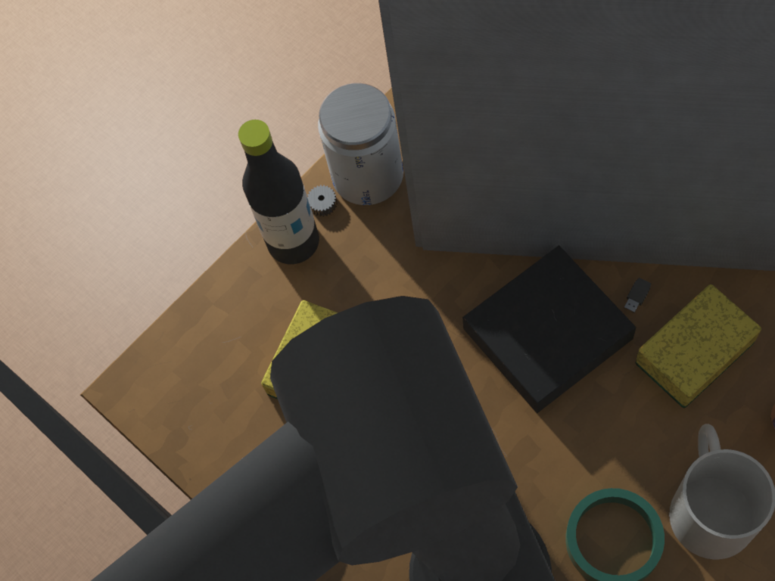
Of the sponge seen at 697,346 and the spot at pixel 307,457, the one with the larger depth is the sponge seen at 697,346.
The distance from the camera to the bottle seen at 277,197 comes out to 1.19 meters.
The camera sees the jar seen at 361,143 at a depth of 1.23 meters.
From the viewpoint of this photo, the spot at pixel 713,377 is 1.21 meters away.
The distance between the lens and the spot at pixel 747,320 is 1.21 meters.
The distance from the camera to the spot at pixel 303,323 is 1.26 meters.
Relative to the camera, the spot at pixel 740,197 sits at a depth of 1.13 meters.
